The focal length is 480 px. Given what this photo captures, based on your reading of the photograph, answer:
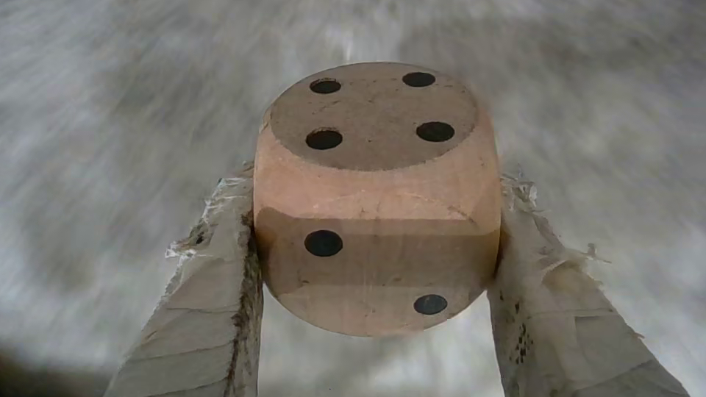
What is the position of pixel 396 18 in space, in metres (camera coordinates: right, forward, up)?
(0.016, 0.190, 0.071)

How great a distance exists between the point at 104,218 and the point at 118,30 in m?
0.108

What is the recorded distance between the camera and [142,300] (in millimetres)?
292

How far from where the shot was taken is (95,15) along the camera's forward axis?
18.9cm

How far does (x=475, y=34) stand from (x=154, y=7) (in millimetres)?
128

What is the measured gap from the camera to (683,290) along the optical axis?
0.278 m

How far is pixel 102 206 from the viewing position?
247 millimetres

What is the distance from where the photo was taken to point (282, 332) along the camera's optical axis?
1.014 feet

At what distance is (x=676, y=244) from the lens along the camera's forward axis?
0.257 meters

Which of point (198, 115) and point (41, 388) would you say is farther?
point (41, 388)

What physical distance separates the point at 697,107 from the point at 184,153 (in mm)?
230

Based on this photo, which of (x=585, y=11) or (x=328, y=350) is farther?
(x=328, y=350)

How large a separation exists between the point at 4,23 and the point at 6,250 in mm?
142

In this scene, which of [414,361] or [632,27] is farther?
[414,361]

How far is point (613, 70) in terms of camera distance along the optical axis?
201mm

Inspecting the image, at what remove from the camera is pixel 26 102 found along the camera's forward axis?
212 millimetres

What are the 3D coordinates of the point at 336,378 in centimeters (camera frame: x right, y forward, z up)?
(-1.3, 34.0, -13.0)
